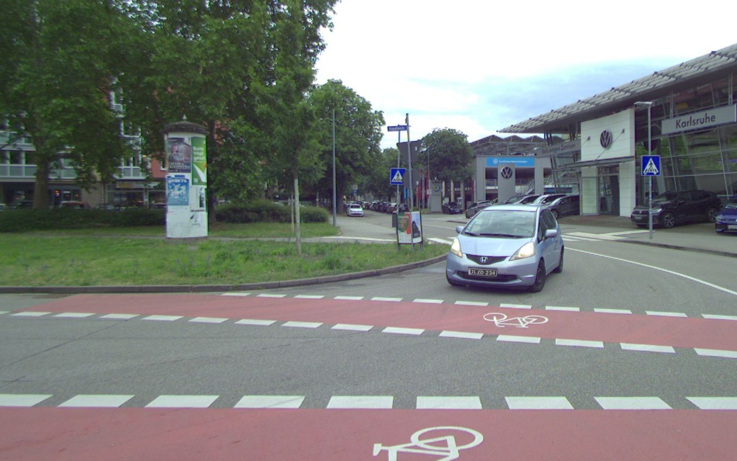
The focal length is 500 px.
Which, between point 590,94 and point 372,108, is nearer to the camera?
point 590,94

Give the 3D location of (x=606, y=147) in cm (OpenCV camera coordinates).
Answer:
(1510, -504, 3050)

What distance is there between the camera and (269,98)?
12818 millimetres

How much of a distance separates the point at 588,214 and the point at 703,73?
1176cm

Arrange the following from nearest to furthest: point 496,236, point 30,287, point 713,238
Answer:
point 496,236
point 30,287
point 713,238

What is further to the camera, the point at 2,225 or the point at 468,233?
the point at 2,225

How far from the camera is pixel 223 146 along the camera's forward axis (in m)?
28.5

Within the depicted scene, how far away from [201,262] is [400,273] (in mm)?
4598

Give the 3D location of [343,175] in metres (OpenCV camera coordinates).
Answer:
(-2.95, -6.42, 61.01)

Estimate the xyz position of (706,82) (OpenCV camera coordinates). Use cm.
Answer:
(1700, -715, 2364)

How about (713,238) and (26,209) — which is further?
(26,209)

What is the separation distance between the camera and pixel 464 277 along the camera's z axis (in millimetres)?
8818

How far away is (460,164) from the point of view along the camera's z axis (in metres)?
66.3

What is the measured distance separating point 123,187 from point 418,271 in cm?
4580

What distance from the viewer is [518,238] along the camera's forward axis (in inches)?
344

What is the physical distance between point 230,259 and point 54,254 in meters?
6.94

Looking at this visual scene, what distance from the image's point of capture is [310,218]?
35.7 meters

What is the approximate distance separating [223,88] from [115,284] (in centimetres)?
1717

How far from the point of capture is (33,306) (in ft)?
27.2

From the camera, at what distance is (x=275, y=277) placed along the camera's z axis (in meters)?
10.1

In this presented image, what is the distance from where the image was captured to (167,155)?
18121mm

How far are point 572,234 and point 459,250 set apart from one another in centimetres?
1495

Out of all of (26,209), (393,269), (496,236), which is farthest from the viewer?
(26,209)
